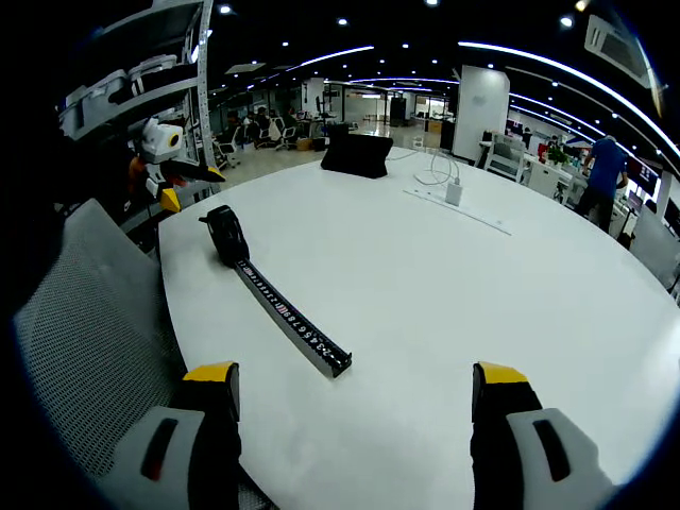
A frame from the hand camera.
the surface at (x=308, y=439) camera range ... 14.9 cm
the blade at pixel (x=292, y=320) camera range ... 24.0 cm
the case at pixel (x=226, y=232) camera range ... 30.3 cm
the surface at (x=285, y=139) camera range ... 436.3 cm
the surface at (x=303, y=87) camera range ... 471.4 cm
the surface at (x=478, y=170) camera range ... 86.5 cm
